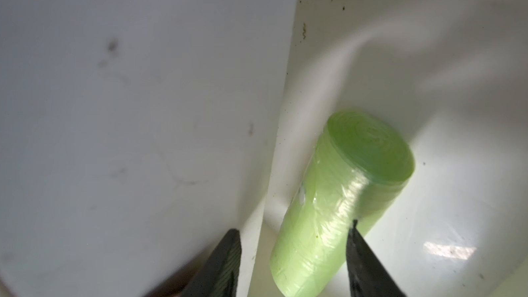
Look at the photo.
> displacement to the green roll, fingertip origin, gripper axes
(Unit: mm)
Right by 19 millimetres / up by 14 millimetres / forward by 15 millimetres
